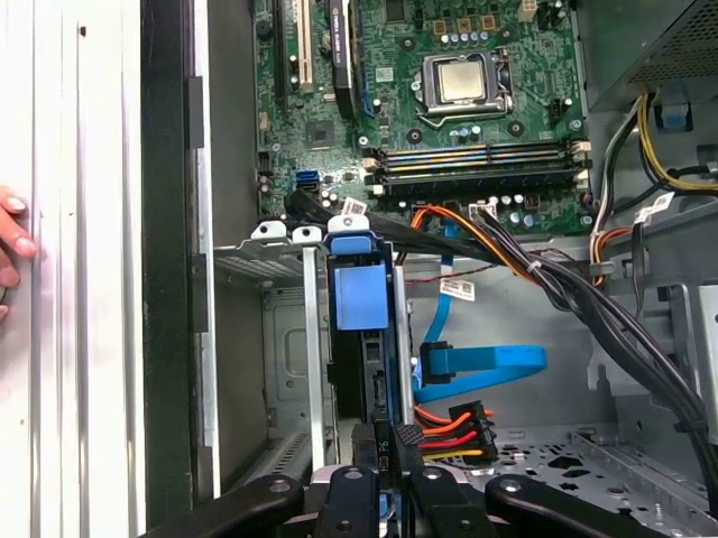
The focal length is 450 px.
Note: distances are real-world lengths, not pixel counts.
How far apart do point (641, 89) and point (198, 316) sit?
12.89 inches

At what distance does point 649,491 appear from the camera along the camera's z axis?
21.7cm

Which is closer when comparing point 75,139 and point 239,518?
point 239,518

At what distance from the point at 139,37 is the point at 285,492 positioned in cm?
18.8

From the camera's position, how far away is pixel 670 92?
0.315 m

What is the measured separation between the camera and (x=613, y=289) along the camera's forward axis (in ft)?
0.935

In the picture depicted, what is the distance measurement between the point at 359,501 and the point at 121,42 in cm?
43.5

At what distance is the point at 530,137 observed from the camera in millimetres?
330

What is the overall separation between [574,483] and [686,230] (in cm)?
14.8

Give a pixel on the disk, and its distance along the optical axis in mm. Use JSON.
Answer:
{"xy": [361, 293], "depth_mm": 187}

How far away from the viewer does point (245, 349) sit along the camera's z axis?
291mm

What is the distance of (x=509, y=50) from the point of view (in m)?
0.338

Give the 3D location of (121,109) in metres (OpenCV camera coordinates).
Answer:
(-0.201, -0.143, 0.377)

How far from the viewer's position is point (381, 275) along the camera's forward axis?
0.615 ft

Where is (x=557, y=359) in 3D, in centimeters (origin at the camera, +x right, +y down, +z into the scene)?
(15.0, 6.3, 33.2)

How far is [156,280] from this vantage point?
175mm

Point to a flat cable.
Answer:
(482, 363)

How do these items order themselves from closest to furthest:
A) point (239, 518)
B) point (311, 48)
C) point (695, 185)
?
point (239, 518)
point (695, 185)
point (311, 48)

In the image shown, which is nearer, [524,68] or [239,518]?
[239,518]
